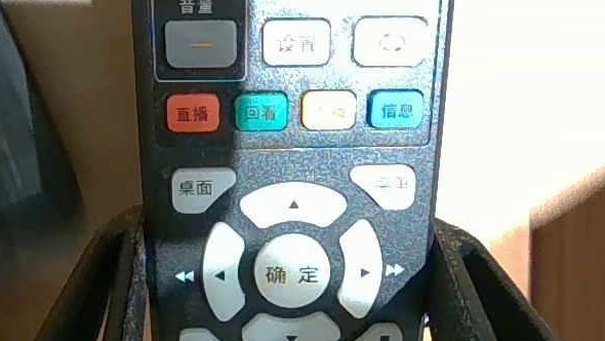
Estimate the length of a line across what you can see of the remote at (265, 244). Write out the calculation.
Physical span ≈ 5.0 cm
Endpoints: (147, 244), (430, 244)
Span in the image = 430 - 147 = 283 px
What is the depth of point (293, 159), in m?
0.114
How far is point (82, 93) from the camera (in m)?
0.170
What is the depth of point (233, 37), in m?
0.107
